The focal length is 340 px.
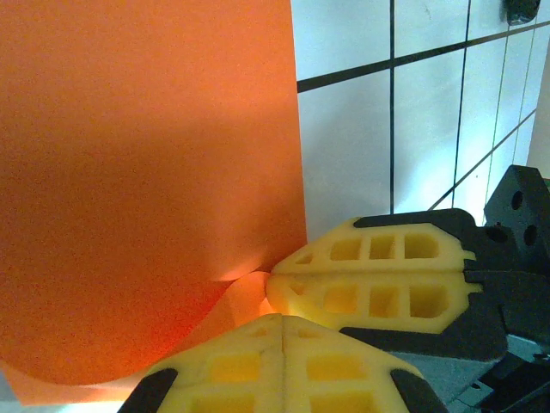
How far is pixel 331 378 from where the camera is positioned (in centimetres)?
7.2

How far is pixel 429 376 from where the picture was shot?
0.287 feet

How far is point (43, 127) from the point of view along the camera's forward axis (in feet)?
0.223

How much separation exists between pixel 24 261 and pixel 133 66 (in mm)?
49

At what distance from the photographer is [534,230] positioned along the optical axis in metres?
0.101

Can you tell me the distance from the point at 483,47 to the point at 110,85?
26.9 cm

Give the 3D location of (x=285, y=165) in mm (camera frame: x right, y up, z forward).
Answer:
(4, 15, 121)

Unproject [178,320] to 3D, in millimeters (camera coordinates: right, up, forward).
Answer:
(-28, -33, 101)

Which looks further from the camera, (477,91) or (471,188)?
(471,188)

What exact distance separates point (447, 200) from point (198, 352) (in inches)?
9.45

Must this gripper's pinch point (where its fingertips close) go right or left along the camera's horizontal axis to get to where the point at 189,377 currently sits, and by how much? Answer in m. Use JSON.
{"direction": "left", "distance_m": 0.017}

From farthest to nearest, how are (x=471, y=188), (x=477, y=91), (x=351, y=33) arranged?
(x=471, y=188)
(x=477, y=91)
(x=351, y=33)

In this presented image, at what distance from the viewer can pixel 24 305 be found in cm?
7.1

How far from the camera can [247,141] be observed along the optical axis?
0.106 meters

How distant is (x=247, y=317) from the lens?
11.5cm

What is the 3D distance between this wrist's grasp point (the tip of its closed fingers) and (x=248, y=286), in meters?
0.026

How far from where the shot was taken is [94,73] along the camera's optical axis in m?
0.072

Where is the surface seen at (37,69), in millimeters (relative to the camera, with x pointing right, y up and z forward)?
(-46, 27, 65)

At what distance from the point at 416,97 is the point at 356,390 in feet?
0.551

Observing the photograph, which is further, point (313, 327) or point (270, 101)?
point (270, 101)

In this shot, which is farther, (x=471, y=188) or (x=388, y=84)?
(x=471, y=188)

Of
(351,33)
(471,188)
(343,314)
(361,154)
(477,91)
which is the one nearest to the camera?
(343,314)

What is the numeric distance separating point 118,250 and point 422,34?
177 millimetres

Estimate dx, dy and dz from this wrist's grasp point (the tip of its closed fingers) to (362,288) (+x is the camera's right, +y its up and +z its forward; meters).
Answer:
(0.025, 0.010, 0.009)

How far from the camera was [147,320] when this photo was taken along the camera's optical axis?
9.3 cm

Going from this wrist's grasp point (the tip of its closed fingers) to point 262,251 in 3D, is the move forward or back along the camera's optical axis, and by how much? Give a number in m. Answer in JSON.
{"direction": "forward", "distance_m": 0.028}

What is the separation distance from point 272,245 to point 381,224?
3.9cm
